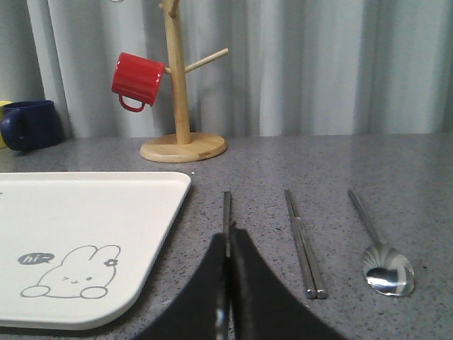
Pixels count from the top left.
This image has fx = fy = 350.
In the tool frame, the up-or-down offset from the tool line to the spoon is 11 cm down.
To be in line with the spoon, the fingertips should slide 13 cm right.
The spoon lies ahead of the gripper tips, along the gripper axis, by 13 cm.
